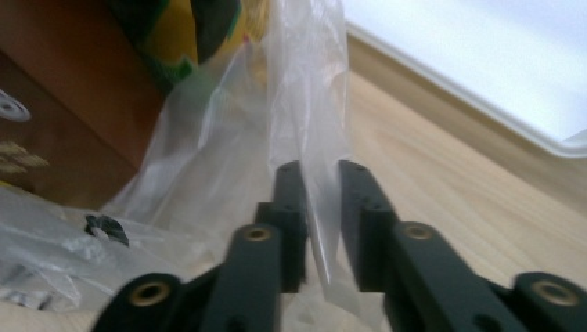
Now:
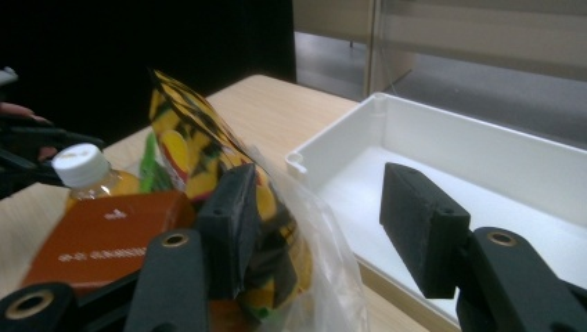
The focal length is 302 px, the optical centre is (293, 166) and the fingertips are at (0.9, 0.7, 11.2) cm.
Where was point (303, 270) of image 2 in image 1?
[255, 5]
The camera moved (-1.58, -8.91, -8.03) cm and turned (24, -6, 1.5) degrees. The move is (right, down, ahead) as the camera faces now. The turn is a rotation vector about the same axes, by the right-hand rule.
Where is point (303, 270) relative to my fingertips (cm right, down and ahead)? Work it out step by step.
Same point in image 1: (255, 5)
Lens distortion: small
With the camera's turn undone = (255, 5) rotated by (-24, 6, -1.5) degrees = (288, 146)
Disparity in y = 146 - 270 = -124 px
Pixels from centre = 146 - 166 = -20 px
Depth = (focal length * move down - pixels from centre * move ahead) / disparity = (302 * (-8.91) - (-20) * (-8.03)) / (-124) = (-2690.82 - 160.6) / (-124) = -2851.42 / (-124) = 23.0 cm
Right of the camera = (x - centre x) * depth / focal length = (303 - 293) * 23.0 / 302 = 0.8 cm
Down from the camera = (y - centre y) * depth / focal length = (270 - 166) * 23.0 / 302 = 7.9 cm
From the fingertips = (right, down, depth) - fingertips = (0.8, 7.9, 23.0) - (0.9, 0.7, 11.2) = (-0.1, 7.2, 11.8) cm
Between the fingers? no
